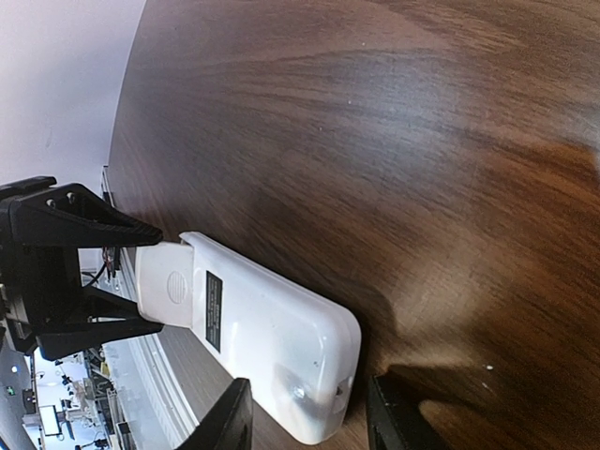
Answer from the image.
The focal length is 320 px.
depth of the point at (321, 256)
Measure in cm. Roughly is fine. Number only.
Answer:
11
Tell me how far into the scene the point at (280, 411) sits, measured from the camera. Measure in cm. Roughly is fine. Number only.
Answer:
10
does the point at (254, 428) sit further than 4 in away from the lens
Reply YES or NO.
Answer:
YES
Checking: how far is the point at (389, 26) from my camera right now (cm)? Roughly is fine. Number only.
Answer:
9
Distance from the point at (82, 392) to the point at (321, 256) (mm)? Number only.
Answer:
3778
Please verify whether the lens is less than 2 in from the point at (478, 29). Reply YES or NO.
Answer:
NO
